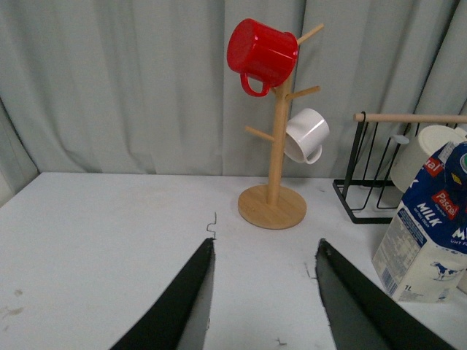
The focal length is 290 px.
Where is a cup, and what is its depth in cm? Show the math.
Position in the image: (261, 52)
Edges: (247, 93), (271, 28)
Size in pixels = √((271 − 247)² + (93 − 28)²) = 69 px
Real size ≈ 8.1 cm
Depth = focal length × real size / size in pixels = 290 × 8.1 / 69 = 34.0 cm
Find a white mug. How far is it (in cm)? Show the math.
Position in the image: (307, 131)
Edges: (295, 161), (314, 111)
Size in pixels = √((314 − 295)² + (161 − 111)²) = 53 px
Real size ≈ 8.9 cm
Depth = focal length × real size / size in pixels = 290 × 8.9 / 53 = 48.7 cm
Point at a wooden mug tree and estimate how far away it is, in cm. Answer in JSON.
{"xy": [270, 205], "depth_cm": 52.5}
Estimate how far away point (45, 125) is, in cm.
55.2
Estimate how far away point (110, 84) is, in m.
0.503
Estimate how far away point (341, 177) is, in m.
0.634
